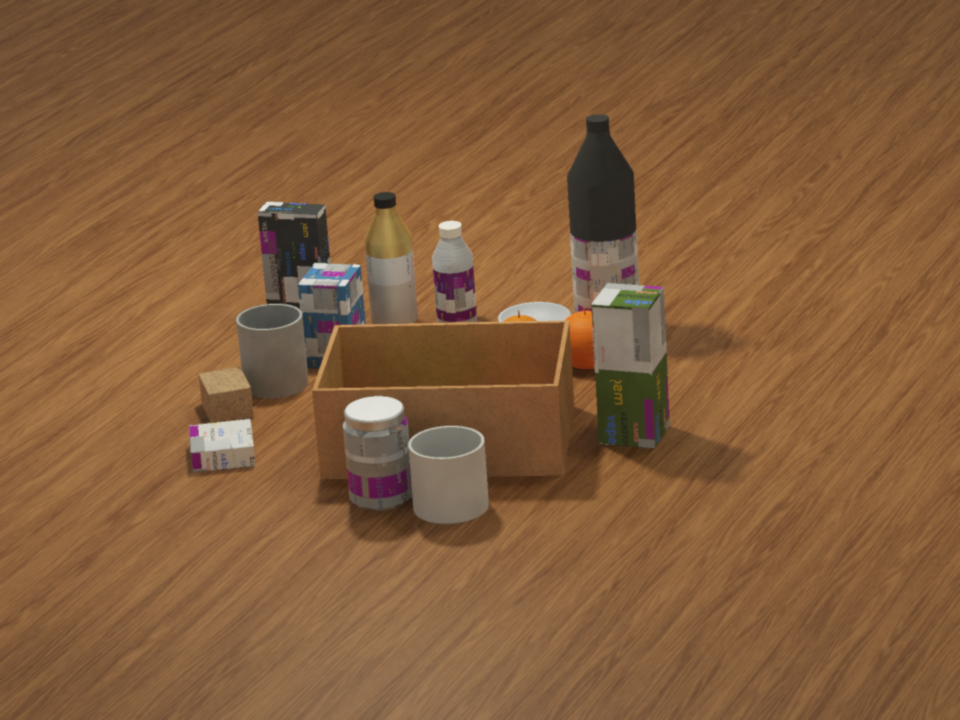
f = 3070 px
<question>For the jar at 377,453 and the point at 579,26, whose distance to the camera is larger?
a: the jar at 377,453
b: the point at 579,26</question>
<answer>b</answer>
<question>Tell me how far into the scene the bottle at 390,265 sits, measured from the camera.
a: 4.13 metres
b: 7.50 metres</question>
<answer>a</answer>
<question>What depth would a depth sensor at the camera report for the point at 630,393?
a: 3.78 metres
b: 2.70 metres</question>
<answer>a</answer>
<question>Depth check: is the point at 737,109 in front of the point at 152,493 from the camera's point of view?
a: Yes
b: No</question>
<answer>b</answer>
